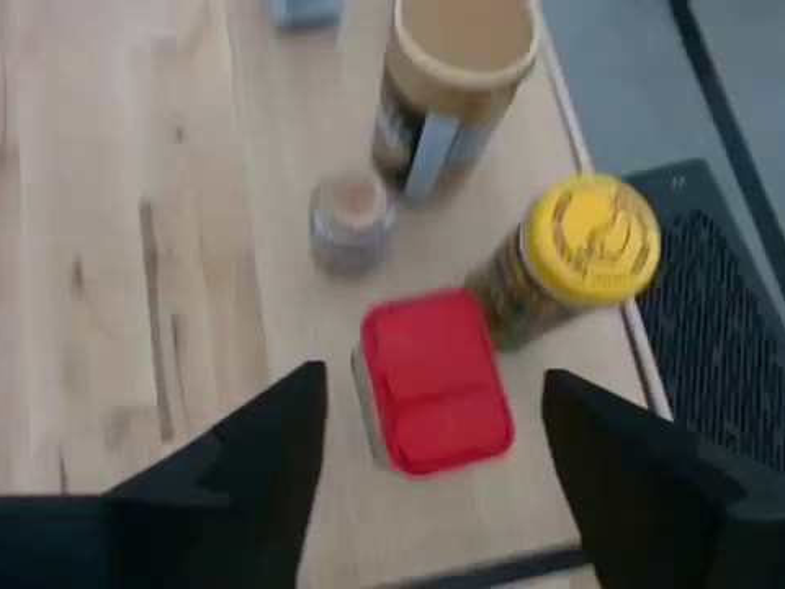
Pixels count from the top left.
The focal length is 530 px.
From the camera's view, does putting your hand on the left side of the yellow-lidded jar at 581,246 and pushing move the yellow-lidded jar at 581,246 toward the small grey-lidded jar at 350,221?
no

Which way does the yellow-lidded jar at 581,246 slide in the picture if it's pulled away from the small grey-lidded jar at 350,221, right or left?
right

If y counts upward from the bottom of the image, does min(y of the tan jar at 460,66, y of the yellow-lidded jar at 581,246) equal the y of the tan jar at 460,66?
no

